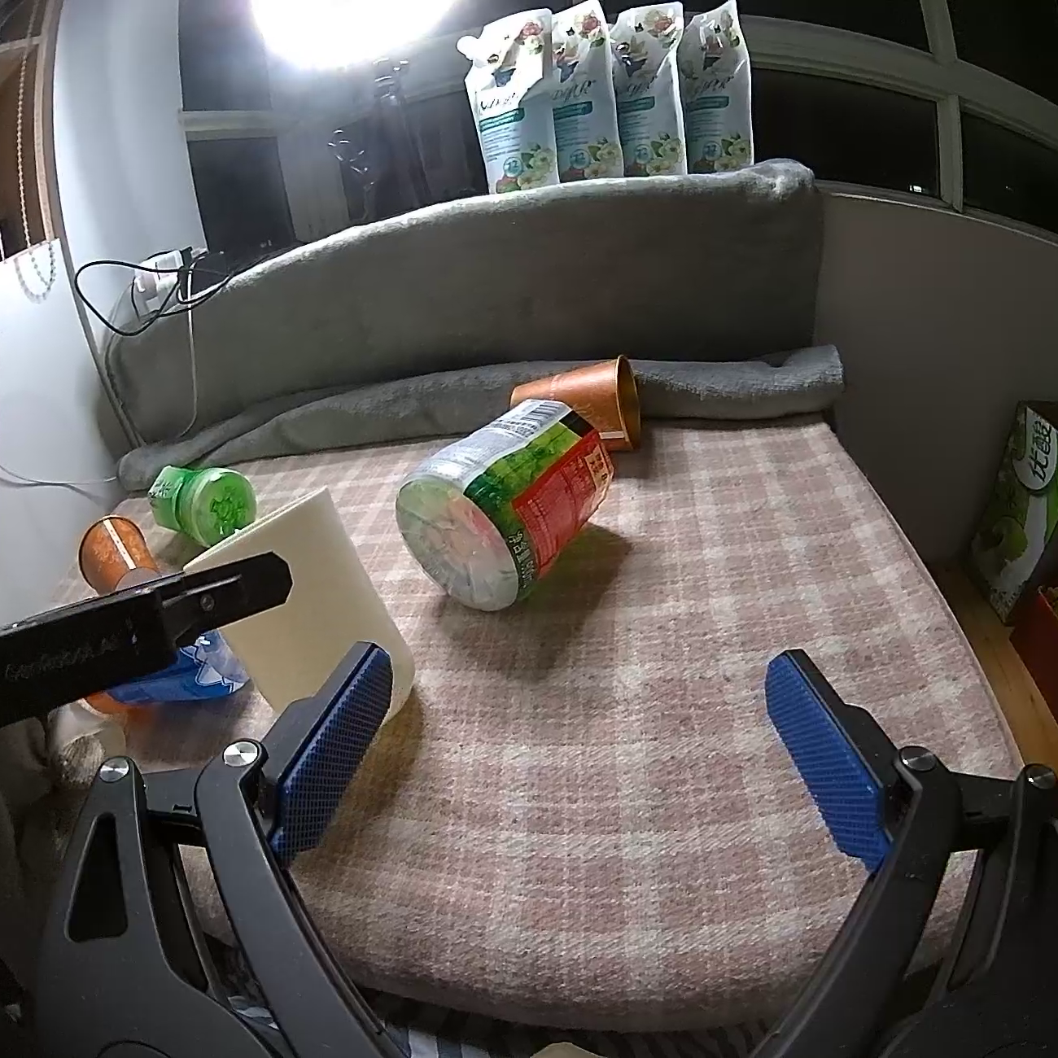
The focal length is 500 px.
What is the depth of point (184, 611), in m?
0.103
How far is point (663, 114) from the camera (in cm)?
36.8
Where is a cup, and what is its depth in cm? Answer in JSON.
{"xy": [311, 586], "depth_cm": 16.7}
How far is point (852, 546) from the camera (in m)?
0.253
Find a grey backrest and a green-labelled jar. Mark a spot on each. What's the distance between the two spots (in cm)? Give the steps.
Grey backrest: at (491, 285), depth: about 38.4 cm
Green-labelled jar: at (506, 513), depth: about 21.3 cm
Difference in the image plane: about 19.5 cm
Depth difference = 38.4 - 21.3 = 17.1 cm
Straight-line distance = sqrt(difference in the image plane^2 + depth difference^2) = sqrt(19.5^2 + 17.1^2) = 25.9 cm
